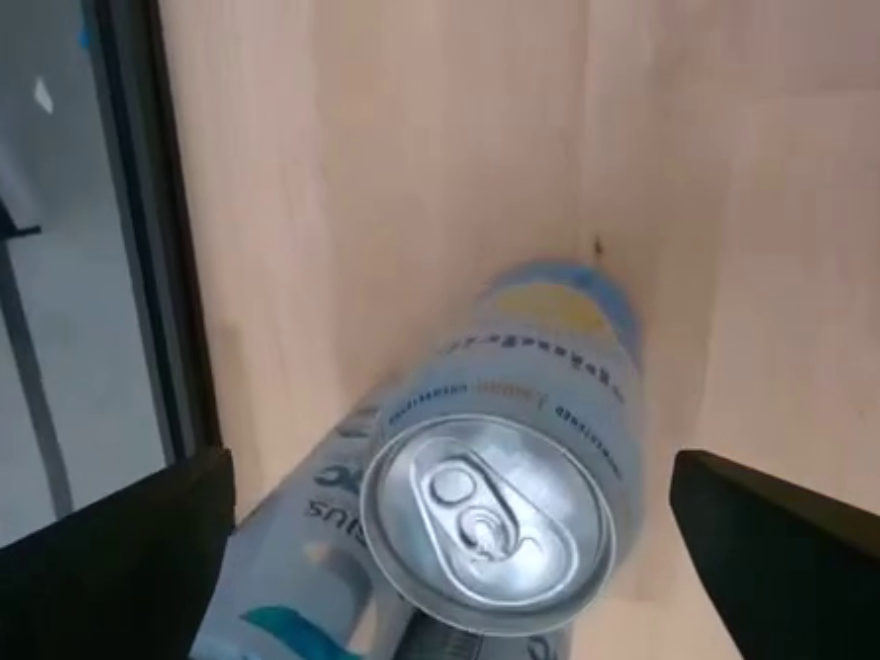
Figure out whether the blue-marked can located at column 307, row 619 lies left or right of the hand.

left

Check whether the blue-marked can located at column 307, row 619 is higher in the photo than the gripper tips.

No.

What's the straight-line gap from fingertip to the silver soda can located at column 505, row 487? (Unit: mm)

approx 21 millimeters

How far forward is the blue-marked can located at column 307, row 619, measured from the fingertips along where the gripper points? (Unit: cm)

Estimated 1.6 centimeters.

